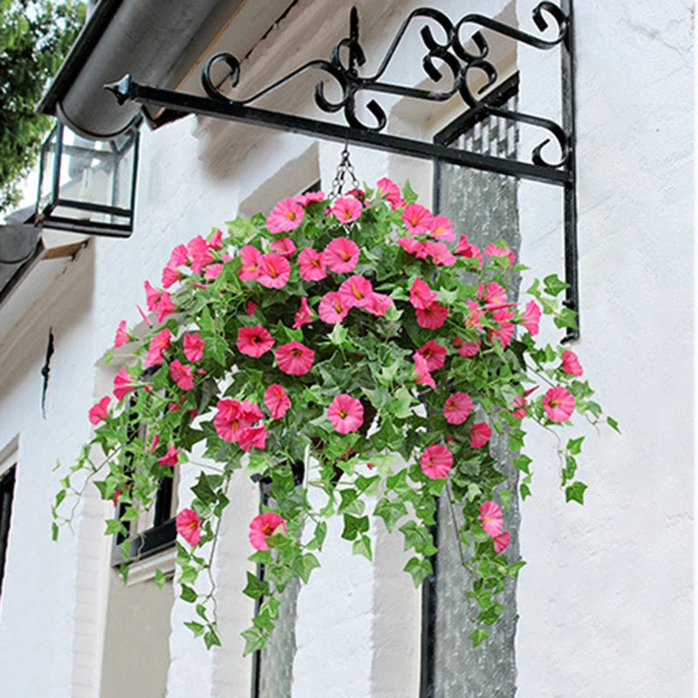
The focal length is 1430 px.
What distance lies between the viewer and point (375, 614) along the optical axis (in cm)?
353

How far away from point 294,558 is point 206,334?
42cm

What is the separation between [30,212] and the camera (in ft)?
22.5

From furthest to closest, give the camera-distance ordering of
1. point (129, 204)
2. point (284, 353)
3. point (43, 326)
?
point (43, 326)
point (129, 204)
point (284, 353)

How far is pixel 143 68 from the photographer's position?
4395 millimetres

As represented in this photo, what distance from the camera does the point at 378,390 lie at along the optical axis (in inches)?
90.6

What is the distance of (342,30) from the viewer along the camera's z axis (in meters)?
4.28

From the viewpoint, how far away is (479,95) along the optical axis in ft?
12.0

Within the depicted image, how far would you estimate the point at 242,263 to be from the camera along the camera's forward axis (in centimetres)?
249

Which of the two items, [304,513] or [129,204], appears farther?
[129,204]

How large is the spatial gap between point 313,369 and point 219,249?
0.38m

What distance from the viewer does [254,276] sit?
246cm

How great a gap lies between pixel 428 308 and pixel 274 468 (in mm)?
371

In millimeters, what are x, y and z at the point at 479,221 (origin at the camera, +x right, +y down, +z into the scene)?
(326, -319, 3584)

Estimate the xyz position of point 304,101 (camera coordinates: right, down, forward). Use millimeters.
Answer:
(-140, -772, 4477)

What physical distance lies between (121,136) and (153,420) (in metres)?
3.19

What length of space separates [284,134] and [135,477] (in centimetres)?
214

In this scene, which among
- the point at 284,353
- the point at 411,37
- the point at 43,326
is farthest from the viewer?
the point at 43,326

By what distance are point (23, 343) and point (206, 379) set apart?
5.28 m

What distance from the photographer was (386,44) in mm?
3934

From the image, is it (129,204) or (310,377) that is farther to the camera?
(129,204)

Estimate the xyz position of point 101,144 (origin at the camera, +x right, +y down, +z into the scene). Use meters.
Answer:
(-0.97, -0.80, 5.64)
